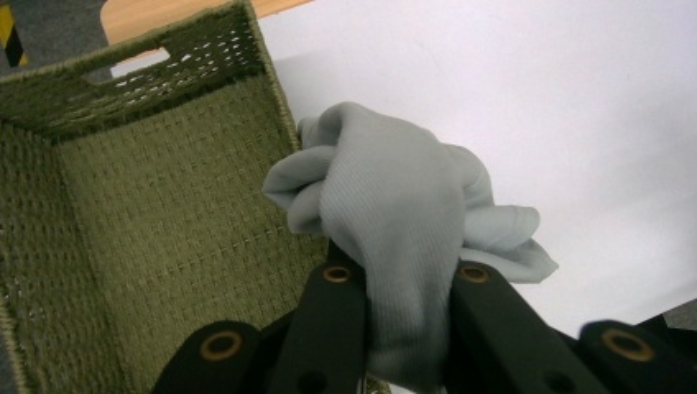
<question>Work out which of the cloth at 403,215 and the basket at 140,215 is closer to the camera.</question>
<answer>the cloth</answer>
<question>Work out which of the spot at 401,23 and the spot at 217,20 is closer to the camera.</question>
<answer>the spot at 217,20</answer>
<question>Work out which of the spot at 178,169 and the spot at 365,196 is closer to the camera.</question>
<answer>the spot at 365,196</answer>
